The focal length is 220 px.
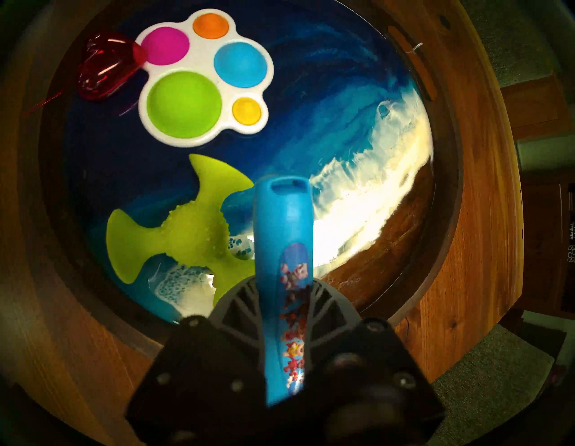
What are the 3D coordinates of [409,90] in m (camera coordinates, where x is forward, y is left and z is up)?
(0.254, -0.162, 0.169)

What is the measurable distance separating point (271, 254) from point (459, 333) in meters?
0.420

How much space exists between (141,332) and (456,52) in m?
0.621

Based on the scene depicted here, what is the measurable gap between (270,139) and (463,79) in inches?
16.17

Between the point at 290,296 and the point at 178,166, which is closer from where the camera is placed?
the point at 290,296

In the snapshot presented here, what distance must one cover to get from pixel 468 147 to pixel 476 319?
312 mm

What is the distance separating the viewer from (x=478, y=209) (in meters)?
0.327

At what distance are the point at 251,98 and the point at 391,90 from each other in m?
0.178

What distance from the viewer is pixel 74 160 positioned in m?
0.147

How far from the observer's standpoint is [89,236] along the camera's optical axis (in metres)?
0.152

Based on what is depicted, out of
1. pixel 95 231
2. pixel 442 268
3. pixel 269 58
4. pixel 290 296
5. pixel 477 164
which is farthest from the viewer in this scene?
pixel 477 164

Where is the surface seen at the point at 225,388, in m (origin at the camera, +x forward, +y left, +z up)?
(0.051, 0.015, -0.043)

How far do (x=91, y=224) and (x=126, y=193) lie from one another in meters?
0.038

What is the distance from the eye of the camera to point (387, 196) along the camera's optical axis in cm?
24.2

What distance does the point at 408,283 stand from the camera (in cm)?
23.2

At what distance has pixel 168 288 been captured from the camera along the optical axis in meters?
0.173

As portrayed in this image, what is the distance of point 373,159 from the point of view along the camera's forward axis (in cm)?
23.5

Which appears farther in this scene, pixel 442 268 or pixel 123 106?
pixel 442 268

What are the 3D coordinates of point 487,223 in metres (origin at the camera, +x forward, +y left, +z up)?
(0.339, -0.369, -0.004)

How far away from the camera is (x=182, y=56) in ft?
0.542

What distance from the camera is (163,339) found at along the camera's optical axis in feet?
0.477

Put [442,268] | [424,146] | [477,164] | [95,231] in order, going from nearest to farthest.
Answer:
[95,231]
[424,146]
[442,268]
[477,164]
